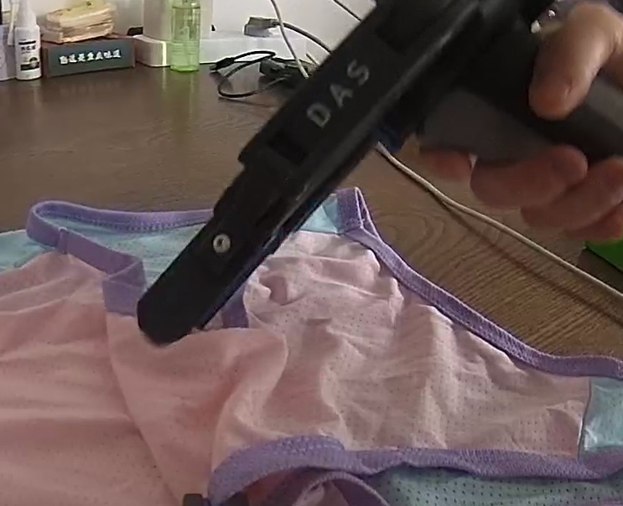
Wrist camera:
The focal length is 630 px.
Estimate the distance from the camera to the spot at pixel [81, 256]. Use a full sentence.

Relative to the camera, the spot at pixel [81, 256] sits at a depth of 0.272 m.

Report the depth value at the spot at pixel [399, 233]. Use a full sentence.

From the look of it, the spot at pixel [399, 233] is 0.358 m from the camera.

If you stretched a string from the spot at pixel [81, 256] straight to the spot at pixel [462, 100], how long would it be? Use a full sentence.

From the spot at pixel [81, 256] to the spot at pixel [462, 100] it is 0.177 m.

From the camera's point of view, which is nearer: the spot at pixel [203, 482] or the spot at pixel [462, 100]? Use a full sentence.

Comparing how far the spot at pixel [203, 482] and the spot at pixel [462, 100] are from the camera, the nearer is the spot at pixel [203, 482].

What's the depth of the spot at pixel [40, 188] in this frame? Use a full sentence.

The camera sees the spot at pixel [40, 188] at a depth of 0.358 m.

